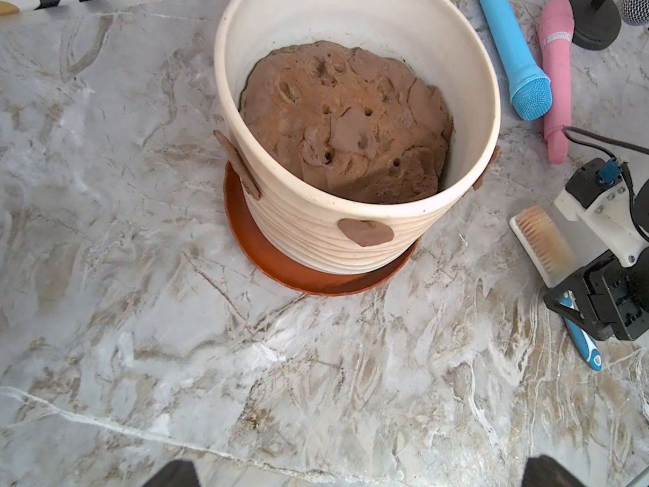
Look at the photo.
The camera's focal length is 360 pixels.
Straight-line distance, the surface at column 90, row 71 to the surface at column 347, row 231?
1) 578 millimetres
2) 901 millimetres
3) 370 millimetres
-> 3
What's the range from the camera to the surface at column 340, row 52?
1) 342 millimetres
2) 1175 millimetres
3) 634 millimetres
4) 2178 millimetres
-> 1
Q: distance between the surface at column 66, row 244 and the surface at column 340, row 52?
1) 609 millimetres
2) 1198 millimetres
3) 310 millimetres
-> 3
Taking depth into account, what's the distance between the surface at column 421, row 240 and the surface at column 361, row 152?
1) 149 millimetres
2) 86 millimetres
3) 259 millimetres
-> 1
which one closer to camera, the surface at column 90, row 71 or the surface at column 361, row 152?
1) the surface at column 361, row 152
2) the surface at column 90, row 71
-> 1
